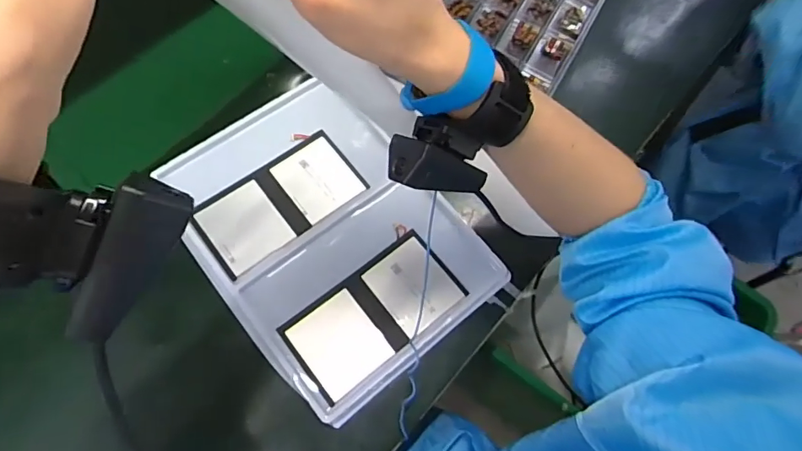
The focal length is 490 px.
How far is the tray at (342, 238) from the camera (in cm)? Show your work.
Opposite edges: (225, 130), (423, 358)
True size ≈ 32.0 cm
Apparent size = √((423 - 225)² + (358 - 130)²) = 302 px
Depth = focal length · true size / apparent size = 490 · 32.0 / 302 = 51.9 cm
